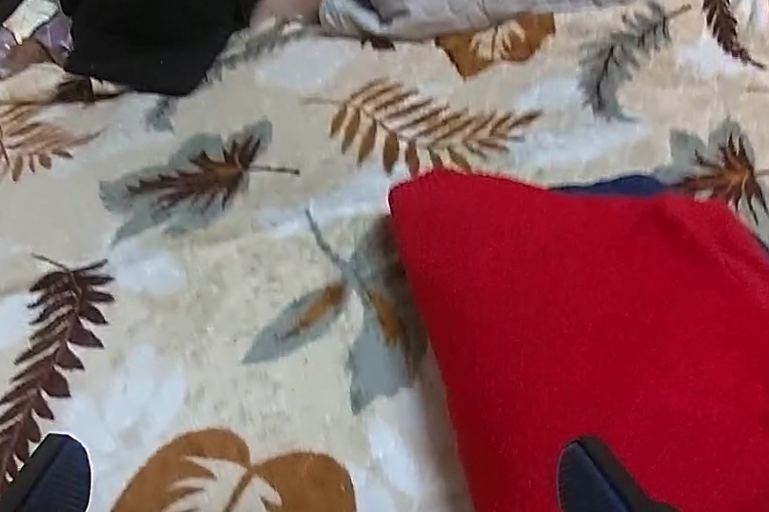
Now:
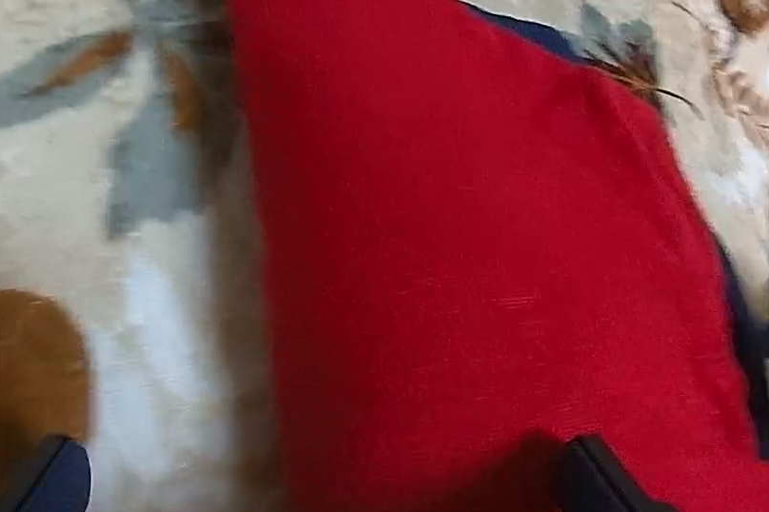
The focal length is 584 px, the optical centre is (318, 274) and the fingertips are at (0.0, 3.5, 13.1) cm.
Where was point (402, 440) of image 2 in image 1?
[548, 498]
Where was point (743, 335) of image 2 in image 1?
out of view
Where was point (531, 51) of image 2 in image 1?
[609, 206]
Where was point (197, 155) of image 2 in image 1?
[403, 352]
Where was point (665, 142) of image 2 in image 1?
[737, 224]
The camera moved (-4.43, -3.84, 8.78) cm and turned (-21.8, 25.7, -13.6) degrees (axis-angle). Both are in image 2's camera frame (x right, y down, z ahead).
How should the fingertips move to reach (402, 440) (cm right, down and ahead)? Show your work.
Same point in image 1: (548, 498)
Lens distortion: too large to triangulate
Estimated depth ≈ 11.6 cm
Right of the camera = (x - centre x) × depth / focal length = (402 - 318) × 11.6 / 584 = 1.7 cm
Down from the camera = (y - centre y) × depth / focal length = (440 - 274) × 11.6 / 584 = 3.3 cm
Offset = (right, down, depth) - fingertips = (1.7, 3.3, 11.6) - (0.0, 3.5, 13.1) = (1.7, -0.2, -1.5) cm
Would closing now pinch that exact spot? yes
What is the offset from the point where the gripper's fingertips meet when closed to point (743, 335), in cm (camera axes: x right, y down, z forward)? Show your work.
Same point in image 1: out of view, so can't triangulate
Estimated depth ≈ 18.9 cm
Right of the camera ≈ 17.2 cm
Down from the camera ≈ 2.5 cm
Offset = (right, down, depth) - fingertips = (17.2, 2.5, 18.9) - (0.0, 3.5, 13.1) = (17.2, -1.0, 5.8) cm
Would closing now pinch that exact spot? no
